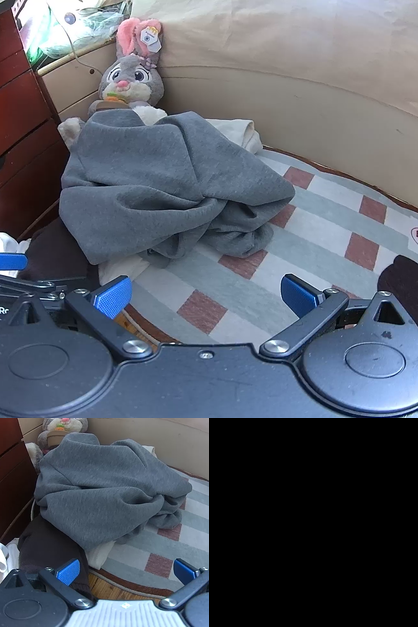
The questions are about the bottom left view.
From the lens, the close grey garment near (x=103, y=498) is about 266 mm away.
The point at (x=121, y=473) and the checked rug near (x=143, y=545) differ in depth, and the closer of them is the point at (x=121, y=473).
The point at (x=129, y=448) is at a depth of 326 mm.
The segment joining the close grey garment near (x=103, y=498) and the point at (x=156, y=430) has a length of 555 mm.
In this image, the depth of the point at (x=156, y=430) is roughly 570 mm.
